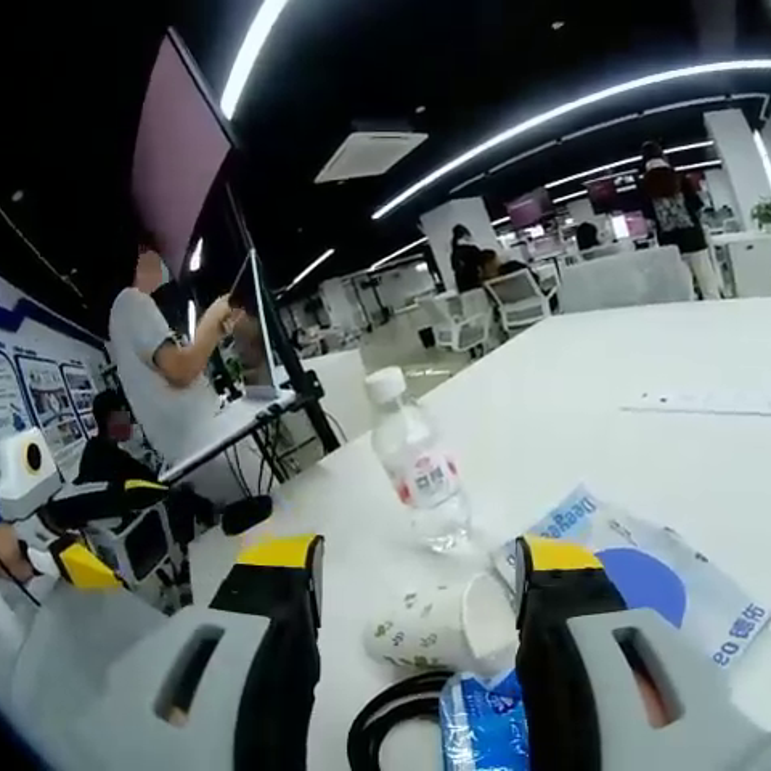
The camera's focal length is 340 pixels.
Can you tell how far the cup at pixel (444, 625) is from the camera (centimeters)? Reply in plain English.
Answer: The distance between the lens and the cup at pixel (444, 625) is 15.4 cm.
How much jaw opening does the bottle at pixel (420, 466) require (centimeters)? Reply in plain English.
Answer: In reality, the bottle at pixel (420, 466) is 4.9 cm wide.
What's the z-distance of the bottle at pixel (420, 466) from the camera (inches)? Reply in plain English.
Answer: The depth of the bottle at pixel (420, 466) is 10.4 in.
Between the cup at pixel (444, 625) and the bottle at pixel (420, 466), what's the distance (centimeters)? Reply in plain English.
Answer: Straight-line distance, the cup at pixel (444, 625) to the bottle at pixel (420, 466): 13.2 cm.
